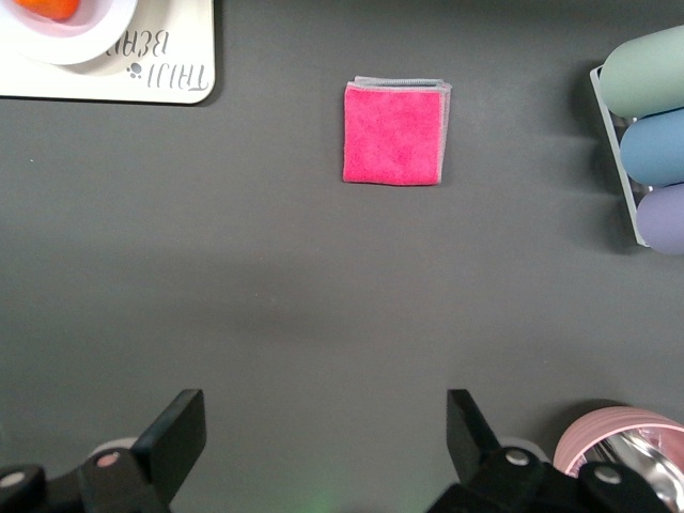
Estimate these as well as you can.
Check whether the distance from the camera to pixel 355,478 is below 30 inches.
Yes
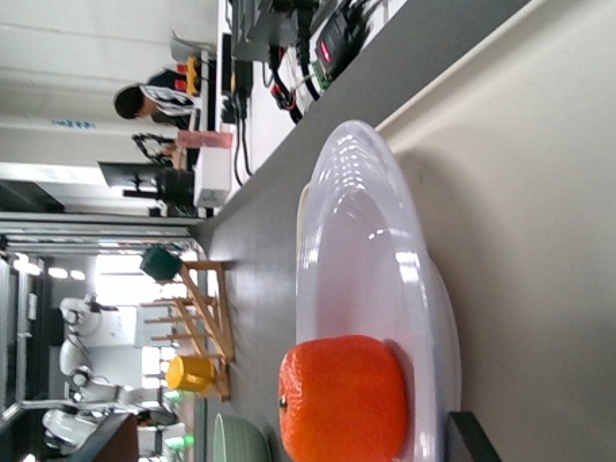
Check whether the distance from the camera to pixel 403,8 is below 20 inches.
Yes
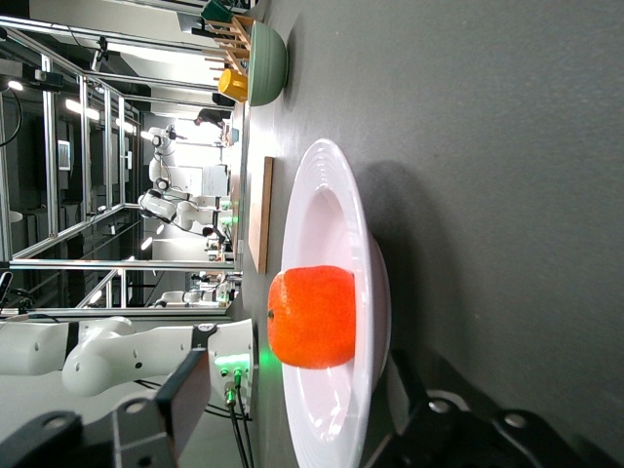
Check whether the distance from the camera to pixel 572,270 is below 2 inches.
No
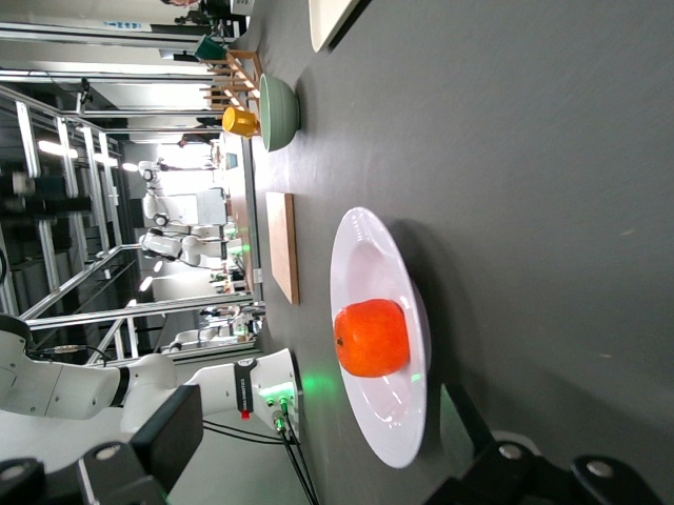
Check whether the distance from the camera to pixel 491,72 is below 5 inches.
No
